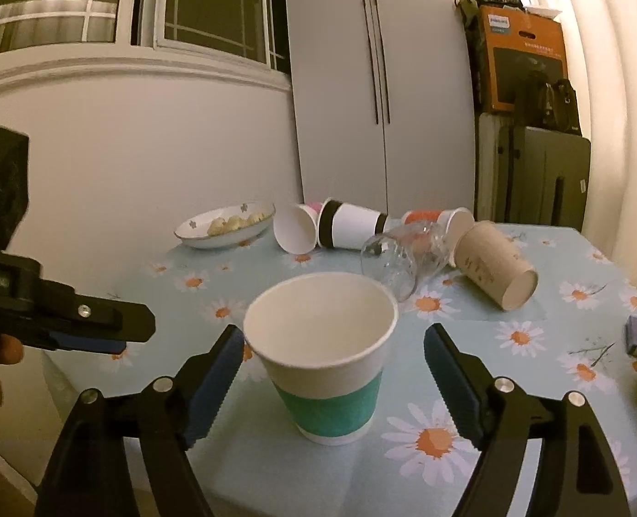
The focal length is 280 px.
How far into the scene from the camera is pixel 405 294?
284 mm

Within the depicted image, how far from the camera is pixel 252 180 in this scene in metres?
1.224

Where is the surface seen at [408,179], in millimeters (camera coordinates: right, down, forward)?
(496, -438, 1458)

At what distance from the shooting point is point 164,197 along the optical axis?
30.21 inches

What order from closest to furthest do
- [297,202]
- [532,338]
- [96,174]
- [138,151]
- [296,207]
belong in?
[532,338] < [296,207] < [96,174] < [138,151] < [297,202]

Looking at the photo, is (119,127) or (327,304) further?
(119,127)

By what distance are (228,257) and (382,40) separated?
1.446 metres

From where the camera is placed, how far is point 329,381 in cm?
10.9

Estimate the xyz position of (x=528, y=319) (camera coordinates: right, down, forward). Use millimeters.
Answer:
(209, 61, 218)

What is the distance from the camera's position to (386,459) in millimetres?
134

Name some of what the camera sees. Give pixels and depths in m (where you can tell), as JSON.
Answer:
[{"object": "brown cup", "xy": [496, 269], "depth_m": 0.235}, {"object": "bowl", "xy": [225, 228]}, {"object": "glass", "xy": [393, 260]}, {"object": "green cup", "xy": [324, 356], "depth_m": 0.110}, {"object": "counter", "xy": [335, 491], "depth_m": 0.119}]

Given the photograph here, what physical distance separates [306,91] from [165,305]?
1.495 meters

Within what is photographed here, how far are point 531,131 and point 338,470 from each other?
1129 mm

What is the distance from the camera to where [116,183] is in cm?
59.1

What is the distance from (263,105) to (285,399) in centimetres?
140.8

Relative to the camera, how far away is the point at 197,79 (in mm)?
794

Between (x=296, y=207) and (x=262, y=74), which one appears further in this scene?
(x=262, y=74)

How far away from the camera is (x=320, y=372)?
0.344 feet
